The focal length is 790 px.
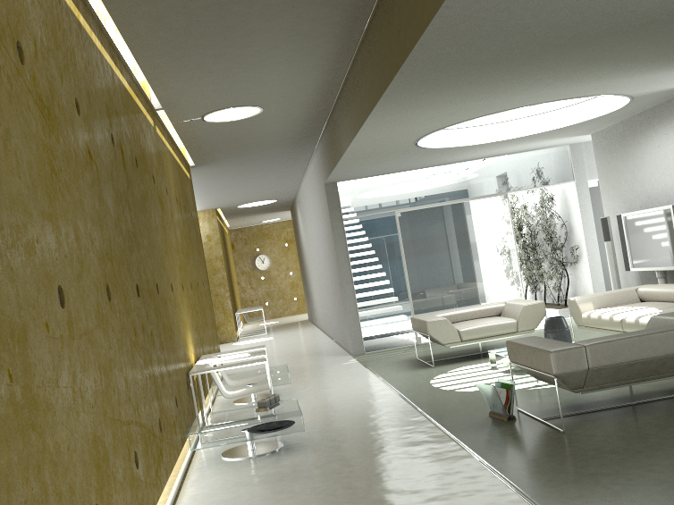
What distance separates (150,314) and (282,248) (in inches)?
859

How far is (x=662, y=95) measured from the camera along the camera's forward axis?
9230mm

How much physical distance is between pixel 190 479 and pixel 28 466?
359 centimetres

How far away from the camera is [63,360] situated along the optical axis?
3014mm

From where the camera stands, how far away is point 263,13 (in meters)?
5.82

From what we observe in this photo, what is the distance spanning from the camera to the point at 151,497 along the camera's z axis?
4.37 meters

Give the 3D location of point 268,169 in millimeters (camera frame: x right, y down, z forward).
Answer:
(-1215, -1470, 14043)

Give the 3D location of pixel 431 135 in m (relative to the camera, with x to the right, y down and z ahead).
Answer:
(1.20, -1.49, 10.27)

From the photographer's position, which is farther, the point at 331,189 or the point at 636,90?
the point at 331,189

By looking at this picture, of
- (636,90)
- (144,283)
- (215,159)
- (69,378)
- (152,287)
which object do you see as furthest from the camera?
(215,159)

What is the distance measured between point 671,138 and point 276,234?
732 inches

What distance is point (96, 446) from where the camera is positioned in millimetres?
3308

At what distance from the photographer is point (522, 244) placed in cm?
1405

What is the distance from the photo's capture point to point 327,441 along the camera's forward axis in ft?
21.0

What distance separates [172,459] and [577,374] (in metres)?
2.87

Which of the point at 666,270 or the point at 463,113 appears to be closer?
the point at 463,113

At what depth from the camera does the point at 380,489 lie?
484cm

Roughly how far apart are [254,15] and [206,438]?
3.33 meters

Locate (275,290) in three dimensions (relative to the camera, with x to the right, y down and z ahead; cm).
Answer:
(-212, 130, 2725)

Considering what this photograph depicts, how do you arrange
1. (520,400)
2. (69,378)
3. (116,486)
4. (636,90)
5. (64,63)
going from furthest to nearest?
(636,90) > (520,400) > (64,63) > (116,486) > (69,378)

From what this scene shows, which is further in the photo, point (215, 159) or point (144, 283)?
point (215, 159)

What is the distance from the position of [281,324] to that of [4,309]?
2079 centimetres

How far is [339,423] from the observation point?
23.3 ft
